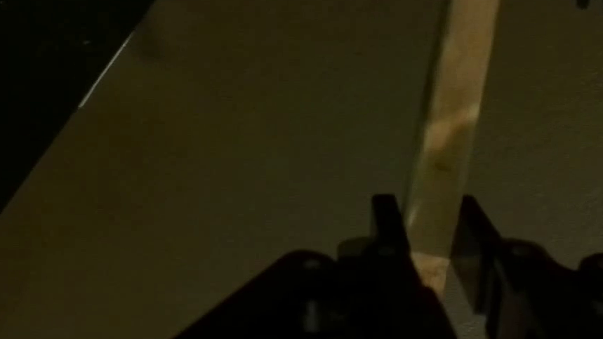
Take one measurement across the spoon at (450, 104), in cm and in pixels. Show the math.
True size ~ 1.5 cm
Opposite edges: (428, 100), (480, 110)
Size in pixels = sqrt((480 - 428)**2 + (110 - 100)**2) = 53 px
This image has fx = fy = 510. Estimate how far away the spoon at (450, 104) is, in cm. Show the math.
Depth = focal length * true size / size in pixels = 510 * 1.5 / 53 = 14.4 cm
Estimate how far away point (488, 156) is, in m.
0.407
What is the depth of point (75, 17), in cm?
42.4
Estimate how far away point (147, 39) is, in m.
0.501
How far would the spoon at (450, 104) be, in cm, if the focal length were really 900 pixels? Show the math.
Depth = focal length * true size / size in pixels = 900 * 1.5 / 53 = 25.5 cm
